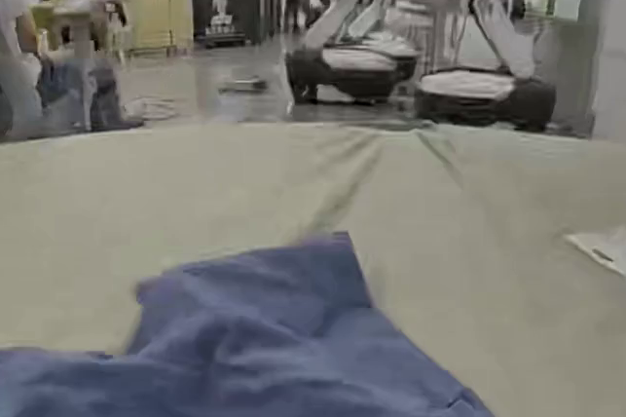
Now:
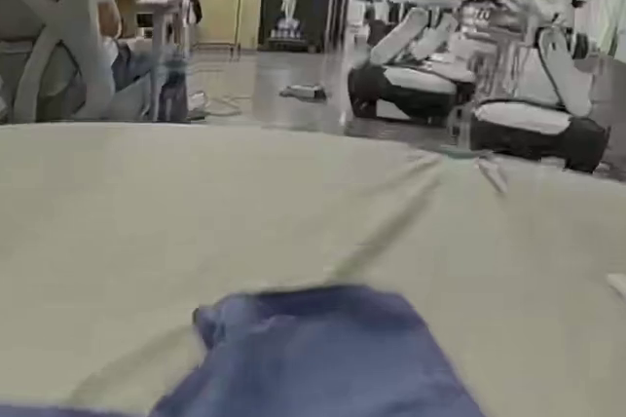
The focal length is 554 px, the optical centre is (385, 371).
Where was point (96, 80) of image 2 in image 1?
[21, 99]
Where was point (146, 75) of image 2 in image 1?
[74, 87]
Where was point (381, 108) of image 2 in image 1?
[322, 92]
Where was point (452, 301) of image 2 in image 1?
[403, 281]
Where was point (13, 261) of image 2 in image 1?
out of view
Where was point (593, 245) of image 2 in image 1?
[550, 203]
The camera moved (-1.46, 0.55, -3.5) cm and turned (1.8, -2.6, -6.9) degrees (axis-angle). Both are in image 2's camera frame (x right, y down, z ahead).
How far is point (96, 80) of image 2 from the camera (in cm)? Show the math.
Same point in image 1: (21, 99)
Lens distortion: too large to triangulate
Estimated depth ≈ 104.5 cm
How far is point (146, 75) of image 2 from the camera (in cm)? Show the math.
Same point in image 1: (74, 87)
Lens distortion: too large to triangulate
Estimated depth ≈ 128.4 cm
